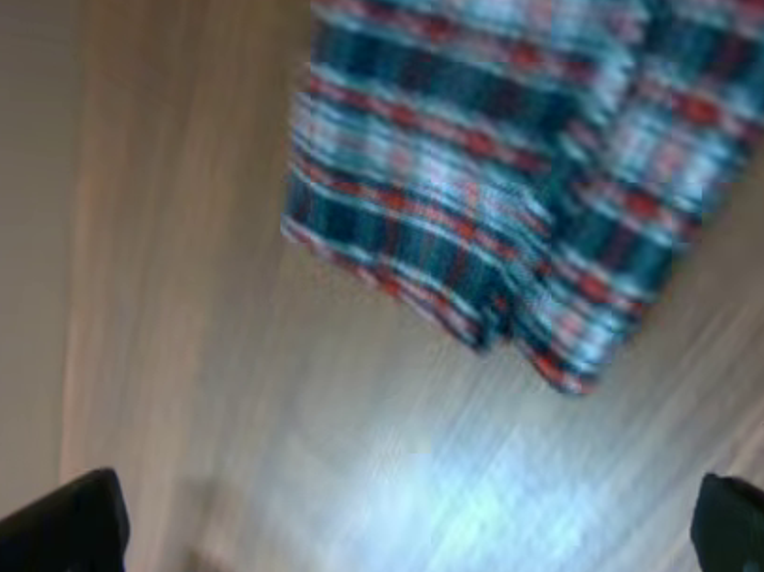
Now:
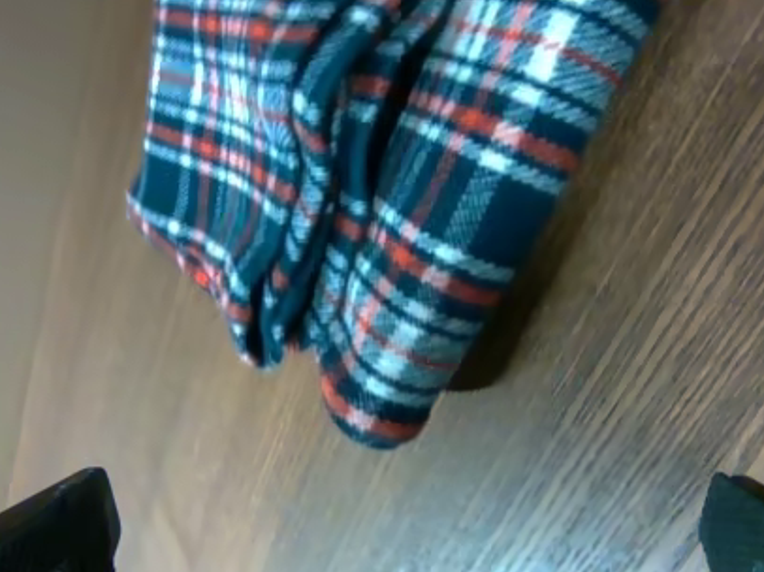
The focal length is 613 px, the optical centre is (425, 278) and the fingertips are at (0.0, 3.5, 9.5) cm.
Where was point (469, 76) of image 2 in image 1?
[635, 181]
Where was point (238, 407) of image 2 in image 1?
[380, 362]
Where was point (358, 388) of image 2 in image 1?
[564, 365]
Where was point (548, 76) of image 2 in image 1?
[698, 195]
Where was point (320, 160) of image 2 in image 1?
[543, 238]
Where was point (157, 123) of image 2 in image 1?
[329, 175]
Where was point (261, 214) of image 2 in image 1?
[474, 259]
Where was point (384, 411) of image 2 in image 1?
[581, 377]
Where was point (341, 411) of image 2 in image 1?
[557, 379]
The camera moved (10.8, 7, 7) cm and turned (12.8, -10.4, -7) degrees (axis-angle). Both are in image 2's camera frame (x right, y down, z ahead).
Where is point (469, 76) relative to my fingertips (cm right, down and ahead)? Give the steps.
In image 1: (635, 181)
Lens distortion: small
With the camera's turn undone = (635, 181) rotated by (-12.8, 10.4, 7) degrees = (770, 352)
Shift in x = 770 - 469 = 301 px
Pixels from centre = 770 - 425 = 345 px
Depth = (focal length × move right - pixels from centre × move ahead) / shift = (613 × 10.8 - 345 × 7) / 301 = (6620.4 - 2415) / 301 = 4205.4 / 301 = 14.0 cm
Right of the camera = (x - centre x) × depth / focal length = (469 - 425) × 14.0 / 613 = 1.0 cm
Down from the camera = (y - centre y) × depth / focal length = (76 - 278) × 14.0 / 613 = -4.6 cm
Offset = (right, down, depth) - fingertips = (1.0, -4.6, 14.0) - (0.0, 3.5, 9.5) = (1.0, -8.1, 4.5) cm
Between the fingers? no
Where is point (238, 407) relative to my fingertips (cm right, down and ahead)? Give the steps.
In image 1: (380, 362)
Lens distortion: small
With the camera's turn undone = (380, 362) rotated by (-12.8, 10.4, 7) degrees = (473, 509)
Shift in x = 473 - 238 = 235 px
Pixels from centre = 473 - 425 = 48 px
Depth = (focal length × move right - pixels from centre × move ahead) / shift = (613 × 10.8 - 48 × 7) / 235 = (6620.4 - 336) / 235 = 6284.4 / 235 = 26.7 cm
Right of the camera = (x - centre x) × depth / focal length = (238 - 425) × 26.7 / 613 = -8.1 cm
Down from the camera = (y - centre y) × depth / focal length = (407 - 278) × 26.7 / 613 = 5.6 cm
Offset = (right, down, depth) - fingertips = (-8.1, 5.6, 26.7) - (0.0, 3.5, 9.5) = (-8.1, 2.1, 17.2) cm
Between the fingers? no
